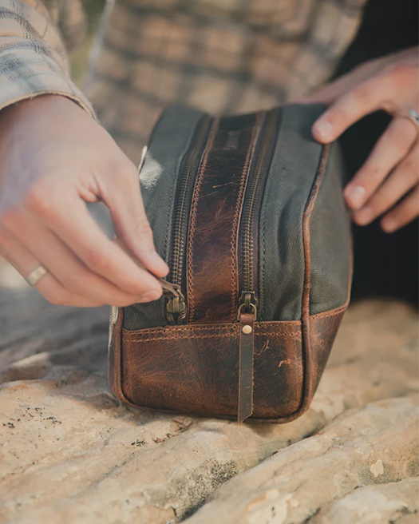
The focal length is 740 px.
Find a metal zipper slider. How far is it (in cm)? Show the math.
Pixel: (175, 306)
Edge pixels: (173, 284), (176, 323)
Size in the image = sqrt((176 - 173)^2 + (323 - 284)^2) = 39 px
True size: about 2.5 cm
Distance = focal length * true size / size in the image = 740 * 2.5 / 39 = 47.4 cm
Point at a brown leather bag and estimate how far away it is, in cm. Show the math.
Pixel: (236, 267)
Edge pixels: (212, 414), (265, 112)
Size in the image = sqrt((265 - 212)^2 + (414 - 112)^2) = 307 px
True size: about 19.7 cm
Distance = focal length * true size / size in the image = 740 * 19.7 / 307 = 47.5 cm
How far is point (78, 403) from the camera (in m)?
0.493
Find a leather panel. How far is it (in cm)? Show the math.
Pixel: (219, 220)
Edge pixels: (204, 323), (233, 117)
Size in the image = sqrt((233 - 204)^2 + (323 - 117)^2) = 208 px
True size: about 13.3 cm
Distance = focal length * true size / size in the image = 740 * 13.3 / 208 = 47.3 cm
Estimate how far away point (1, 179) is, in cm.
41.6
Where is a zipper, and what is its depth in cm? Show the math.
Pixel: (251, 263)
Edge pixels: (239, 421), (266, 114)
Size in the image = sqrt((266 - 239)^2 + (421 - 114)^2) = 308 px
True size: about 19.5 cm
Distance = focal length * true size / size in the image = 740 * 19.5 / 308 = 46.9 cm
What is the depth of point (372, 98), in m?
0.578
